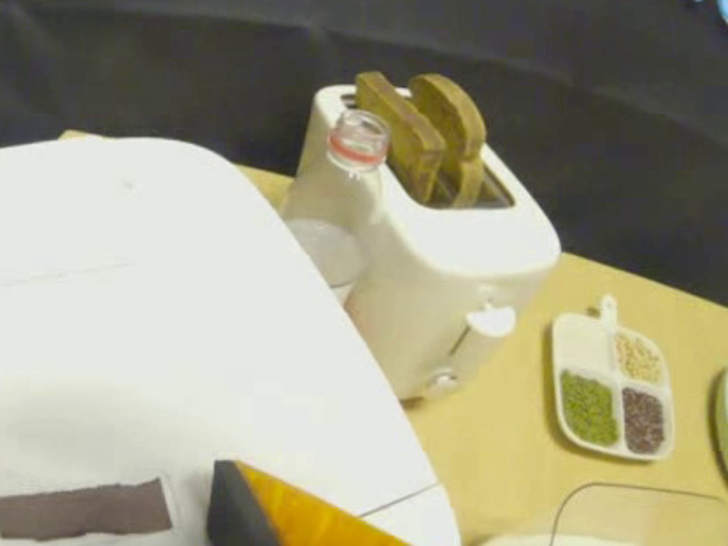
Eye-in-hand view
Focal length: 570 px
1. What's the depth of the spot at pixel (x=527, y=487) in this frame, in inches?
Estimated at 17.6 inches.
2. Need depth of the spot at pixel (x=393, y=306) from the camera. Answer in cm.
Maybe 35.5 centimetres.
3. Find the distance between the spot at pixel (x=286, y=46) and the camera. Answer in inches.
Roughly 17.8 inches from the viewpoint.
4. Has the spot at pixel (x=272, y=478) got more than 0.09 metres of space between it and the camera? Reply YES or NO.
YES
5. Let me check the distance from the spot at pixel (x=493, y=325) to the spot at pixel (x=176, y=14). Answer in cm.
Roughly 37.2 centimetres.
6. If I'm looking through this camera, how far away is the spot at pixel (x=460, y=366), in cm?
About 40.0 centimetres.
